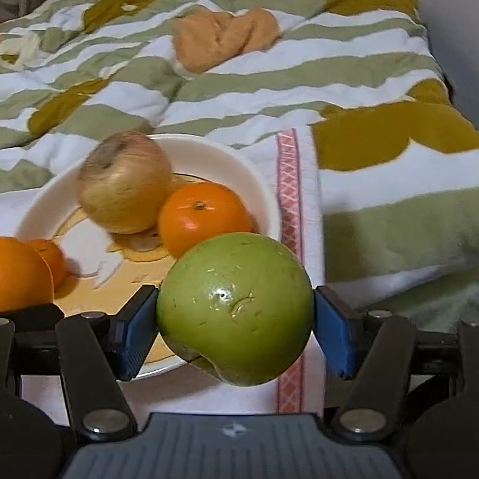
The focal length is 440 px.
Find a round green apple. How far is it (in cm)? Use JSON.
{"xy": [234, 302], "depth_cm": 11.4}
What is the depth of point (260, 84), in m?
0.752
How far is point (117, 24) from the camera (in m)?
1.035
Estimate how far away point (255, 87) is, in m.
0.751
